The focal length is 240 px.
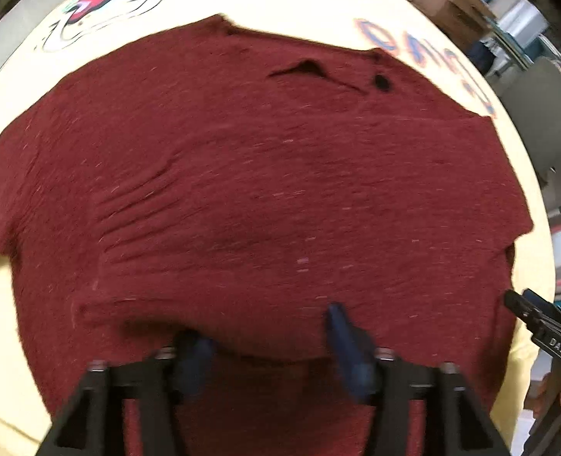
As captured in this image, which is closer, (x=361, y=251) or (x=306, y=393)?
(x=306, y=393)

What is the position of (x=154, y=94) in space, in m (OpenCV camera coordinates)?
(-0.083, -0.091, 0.125)

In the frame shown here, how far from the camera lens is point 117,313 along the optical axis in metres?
0.09

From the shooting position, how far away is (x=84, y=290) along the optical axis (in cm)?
8.8

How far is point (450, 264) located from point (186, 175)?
7.02 inches

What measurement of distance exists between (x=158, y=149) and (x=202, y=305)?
88 mm

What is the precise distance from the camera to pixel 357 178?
13.3cm

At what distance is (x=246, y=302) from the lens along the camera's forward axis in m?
0.10

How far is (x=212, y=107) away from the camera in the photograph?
0.13 meters

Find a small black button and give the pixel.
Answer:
(381,82)

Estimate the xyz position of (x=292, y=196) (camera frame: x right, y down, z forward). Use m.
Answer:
(0.006, -0.016, 0.122)

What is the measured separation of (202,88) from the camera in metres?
0.13

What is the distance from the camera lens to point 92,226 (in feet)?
0.33

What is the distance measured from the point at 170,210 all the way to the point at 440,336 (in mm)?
184

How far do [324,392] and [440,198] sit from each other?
5.91 inches

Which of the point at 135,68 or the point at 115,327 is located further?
the point at 135,68

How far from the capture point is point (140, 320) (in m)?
0.09
